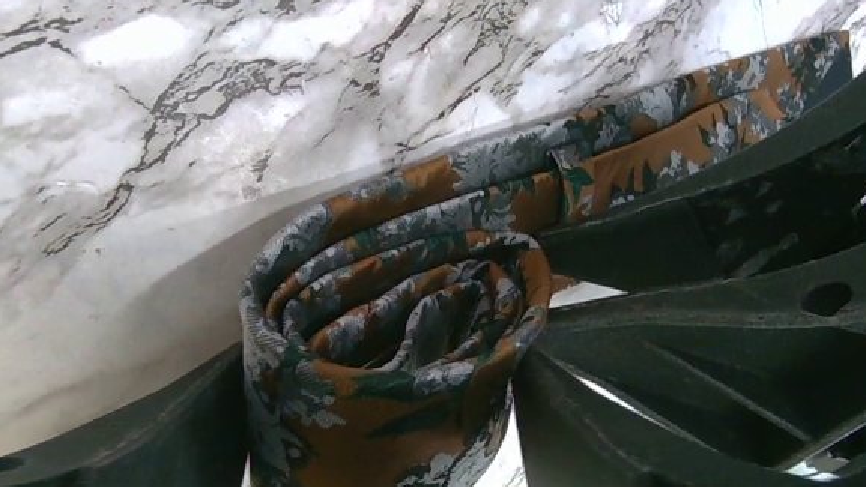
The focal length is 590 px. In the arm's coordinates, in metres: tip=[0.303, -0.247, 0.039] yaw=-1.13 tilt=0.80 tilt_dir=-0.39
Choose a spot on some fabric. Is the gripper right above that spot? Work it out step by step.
Fabric: at (394, 305)
Going straight down, the gripper lands at: (384, 357)
Offset right in the image ≈ 0.001 m
Offset up in the image ≈ 0.015 m
Image right, in the arm's axes = (cos(yaw), sin(yaw)) = (cos(-1.13), sin(-1.13)) = (0.427, -0.904)
Image up, in the arm's axes = (-sin(yaw), cos(yaw)) = (0.904, 0.427)
Move = offset right × image right + offset up × image up = 0.001 × (0.427, -0.904) + 0.015 × (0.904, 0.427) = (0.014, 0.006) m
New position = tip + move = (0.303, -0.247) + (0.014, 0.006) = (0.317, -0.241) m
Distance to move = √(0.014² + 0.006²) = 0.015 m
Lined up (within 0.02 m)? 0.015 < 0.02, so yes
